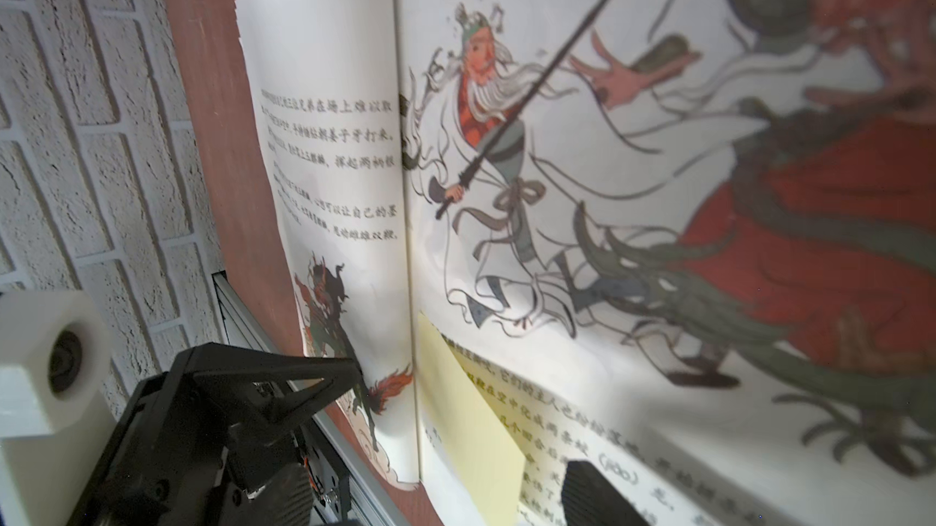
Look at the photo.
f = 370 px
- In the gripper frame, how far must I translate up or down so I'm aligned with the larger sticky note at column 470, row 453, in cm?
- down: 4.8 cm
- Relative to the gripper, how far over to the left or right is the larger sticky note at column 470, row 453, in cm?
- right: 1.2 cm
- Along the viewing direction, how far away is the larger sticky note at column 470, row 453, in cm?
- 16.0 cm
